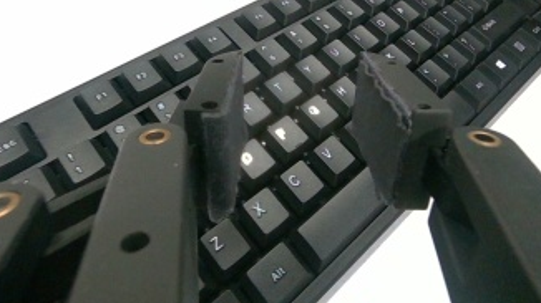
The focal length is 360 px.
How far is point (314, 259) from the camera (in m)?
0.13
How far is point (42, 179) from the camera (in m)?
0.13
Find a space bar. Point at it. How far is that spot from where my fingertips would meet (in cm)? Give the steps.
Where the fingertips would meet: pixel (291, 100), depth ≈ 10.8 cm
Space bar: pixel (337, 222), depth ≈ 13.7 cm
Ahead = object depth − fingertip depth = 13.7 − 10.8 = 2.9 cm
Right of the fingertips ≈ 1.9 cm
Down from the fingertips ≈ 4.5 cm
Straight-line distance = √(ahead² + right² + down²) = √(2.9² + 1.9² + 4.5²) = 5.7 cm
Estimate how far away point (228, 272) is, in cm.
12.2
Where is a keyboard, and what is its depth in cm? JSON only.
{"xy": [428, 2], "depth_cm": 21.2}
